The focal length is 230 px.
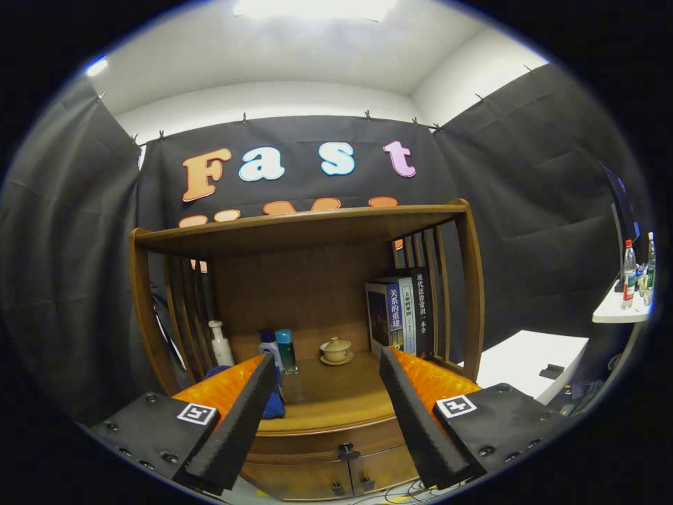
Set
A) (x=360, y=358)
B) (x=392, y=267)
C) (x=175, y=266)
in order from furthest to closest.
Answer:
(x=392, y=267) > (x=360, y=358) > (x=175, y=266)

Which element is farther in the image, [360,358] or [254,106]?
[254,106]

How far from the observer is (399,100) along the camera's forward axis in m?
1.520

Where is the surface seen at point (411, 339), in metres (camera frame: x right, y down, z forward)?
(0.188, 0.243, 0.505)

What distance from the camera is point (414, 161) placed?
1257mm

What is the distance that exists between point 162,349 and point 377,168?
49.44 inches

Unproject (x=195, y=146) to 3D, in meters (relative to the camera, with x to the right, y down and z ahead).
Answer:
(-0.765, -0.684, 0.963)

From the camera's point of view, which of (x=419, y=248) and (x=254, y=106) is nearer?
(x=419, y=248)

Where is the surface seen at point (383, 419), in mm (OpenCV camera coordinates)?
(92, 345, 302)

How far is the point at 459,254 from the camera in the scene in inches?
46.96

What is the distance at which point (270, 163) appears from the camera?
1.036 metres

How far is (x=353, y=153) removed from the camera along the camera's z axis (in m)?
1.144

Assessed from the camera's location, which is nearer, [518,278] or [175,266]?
[175,266]

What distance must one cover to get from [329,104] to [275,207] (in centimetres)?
104.2

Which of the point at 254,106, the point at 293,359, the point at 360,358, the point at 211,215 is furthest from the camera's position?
the point at 254,106

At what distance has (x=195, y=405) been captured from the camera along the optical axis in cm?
5.9

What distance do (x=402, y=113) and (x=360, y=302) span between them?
1721 millimetres

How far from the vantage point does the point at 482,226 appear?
3.865 feet

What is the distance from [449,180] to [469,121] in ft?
1.905

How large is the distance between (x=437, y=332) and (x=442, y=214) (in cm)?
32.7

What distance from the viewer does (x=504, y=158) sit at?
0.989 m

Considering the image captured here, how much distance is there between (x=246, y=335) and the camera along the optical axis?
0.631 metres

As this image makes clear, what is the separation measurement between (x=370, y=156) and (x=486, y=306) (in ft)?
3.876
